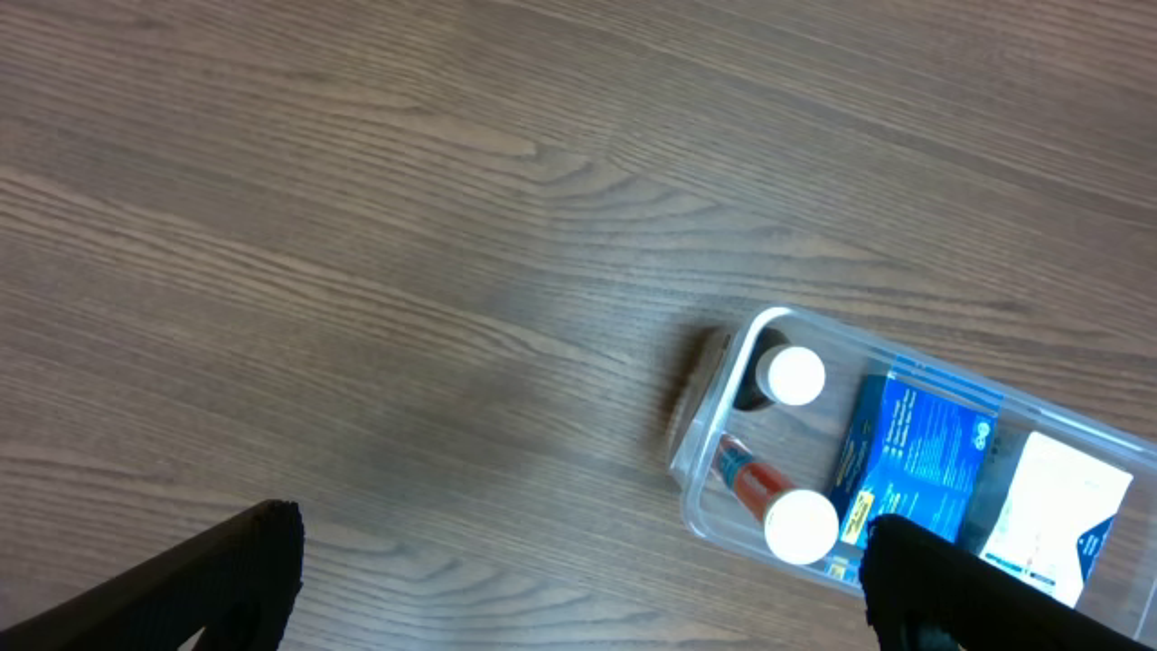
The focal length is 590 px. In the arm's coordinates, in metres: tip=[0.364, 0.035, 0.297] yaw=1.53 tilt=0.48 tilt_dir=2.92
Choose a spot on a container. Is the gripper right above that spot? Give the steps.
Container: pixel (792, 434)
Spot straight below the gripper: (537, 385)
Offset right in the picture ≈ 0.179 m
Offset up in the picture ≈ -0.034 m
Picture right, in the arm's axes = (cos(yaw), sin(yaw)) = (cos(1.53), sin(1.53)) = (0.041, 0.999)
Picture up, in the arm's axes = (-sin(yaw), cos(yaw)) = (-0.999, 0.041)
Move = offset right × picture right + offset up × picture up = 0.179 × (0.041, 0.999) + (-0.034) × (-0.999, 0.041) = (0.041, 0.177) m
Goal = tip + move = (0.364, 0.035) + (0.041, 0.177) = (0.405, 0.212) m
Length of the move = √(0.041² + 0.177²) = 0.182 m
Lined up (within 0.02 m)? 0.182 ≥ 0.02, so no
